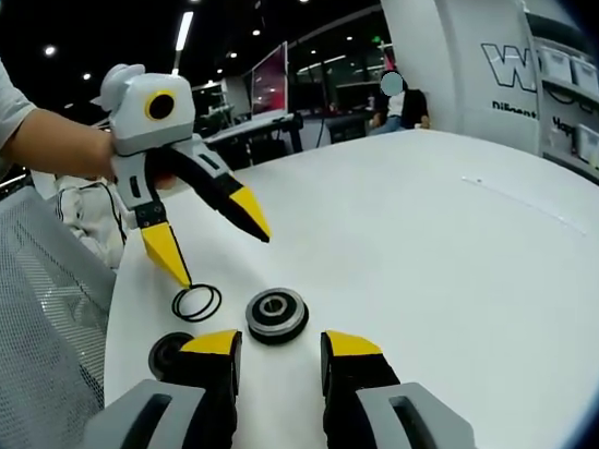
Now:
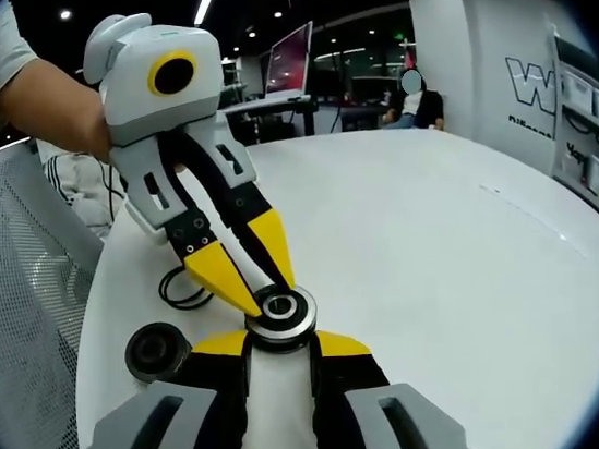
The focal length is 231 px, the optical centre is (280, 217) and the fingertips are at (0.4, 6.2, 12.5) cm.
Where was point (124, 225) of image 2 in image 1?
[133, 248]
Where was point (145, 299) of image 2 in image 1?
[159, 315]
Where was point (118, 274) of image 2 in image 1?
[132, 294]
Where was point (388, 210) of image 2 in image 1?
[371, 215]
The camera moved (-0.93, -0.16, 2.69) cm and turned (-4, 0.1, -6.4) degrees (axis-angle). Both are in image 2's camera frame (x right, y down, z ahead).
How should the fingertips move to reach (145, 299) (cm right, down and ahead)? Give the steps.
Match in image 1: (159, 315)
Lens distortion: too large to triangulate
Estimated depth ≈ 15.6 cm
Right of the camera ≈ -10.9 cm
Down from the camera ≈ 6.6 cm
From the fingertips = (right, down, depth) − fingertips = (-10.9, 6.6, 15.6) − (0.4, 6.2, 12.5) = (-11.3, 0.4, 3.1) cm
Is that point where the fingertips would close? no
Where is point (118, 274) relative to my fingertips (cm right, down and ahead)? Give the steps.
Match in image 1: (132, 294)
Lens distortion: too large to triangulate
Estimated depth ≈ 18.1 cm
Right of the camera ≈ -15.9 cm
Down from the camera ≈ 5.5 cm
From the fingertips = (right, down, depth) − fingertips = (-15.9, 5.5, 18.1) − (0.4, 6.2, 12.5) = (-16.3, -0.7, 5.6) cm
Is that point where the fingertips would close? no
